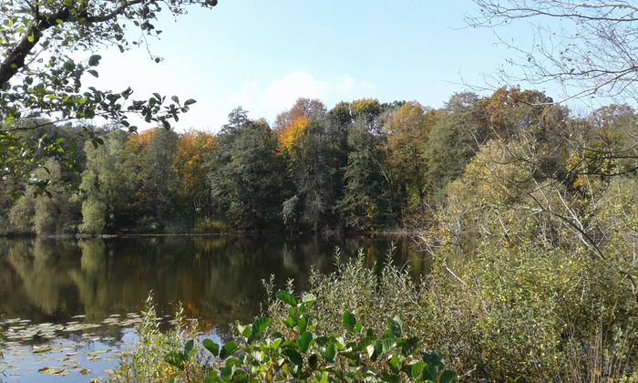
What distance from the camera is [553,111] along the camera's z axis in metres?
4.65

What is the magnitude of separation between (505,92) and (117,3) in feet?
10.5

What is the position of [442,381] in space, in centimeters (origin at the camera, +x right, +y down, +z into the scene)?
(47, 73, 200)

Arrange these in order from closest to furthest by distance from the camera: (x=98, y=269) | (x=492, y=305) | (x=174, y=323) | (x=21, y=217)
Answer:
1. (x=492, y=305)
2. (x=174, y=323)
3. (x=98, y=269)
4. (x=21, y=217)

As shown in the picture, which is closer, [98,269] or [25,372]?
[25,372]

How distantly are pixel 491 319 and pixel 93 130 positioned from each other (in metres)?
3.52

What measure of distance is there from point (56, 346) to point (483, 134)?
21.1 metres

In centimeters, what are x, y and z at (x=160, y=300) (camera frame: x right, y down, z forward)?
(-480, 331, 1584)

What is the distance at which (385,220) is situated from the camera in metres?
42.1

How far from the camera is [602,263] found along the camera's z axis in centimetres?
501

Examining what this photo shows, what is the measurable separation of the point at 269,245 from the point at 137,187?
15.6 metres

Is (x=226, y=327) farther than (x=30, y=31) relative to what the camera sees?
Yes

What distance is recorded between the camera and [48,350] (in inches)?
413

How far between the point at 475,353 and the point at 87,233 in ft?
138

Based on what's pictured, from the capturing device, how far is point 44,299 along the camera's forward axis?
16234 mm

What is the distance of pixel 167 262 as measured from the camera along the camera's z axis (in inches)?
1027

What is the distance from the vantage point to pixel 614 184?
28.1ft

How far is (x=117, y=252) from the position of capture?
30.9m

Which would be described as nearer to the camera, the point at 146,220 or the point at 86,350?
the point at 86,350

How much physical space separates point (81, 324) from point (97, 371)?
13.7ft

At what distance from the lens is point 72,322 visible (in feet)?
43.1

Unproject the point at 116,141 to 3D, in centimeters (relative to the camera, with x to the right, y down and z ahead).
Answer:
(-1617, -396, 4159)

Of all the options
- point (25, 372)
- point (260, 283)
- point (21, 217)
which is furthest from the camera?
point (21, 217)
